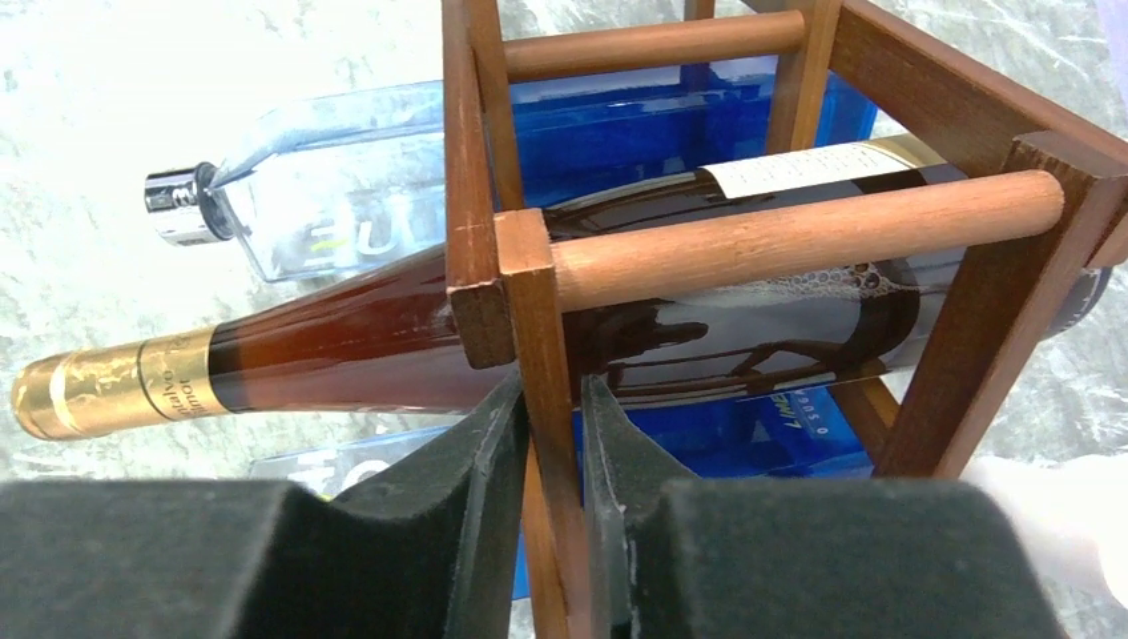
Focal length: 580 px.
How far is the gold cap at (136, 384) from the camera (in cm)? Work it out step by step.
Real size ≈ 5.9 cm
Opposite edges: (14, 407), (206, 372)
Apparent size = √((206 - 14)² + (407 - 372)²) = 195 px
Depth = focal length × real size / apparent size = 580 × 5.9 / 195 = 17.5 cm
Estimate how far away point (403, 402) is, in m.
0.181
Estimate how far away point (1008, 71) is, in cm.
36.1
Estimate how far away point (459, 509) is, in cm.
6.8
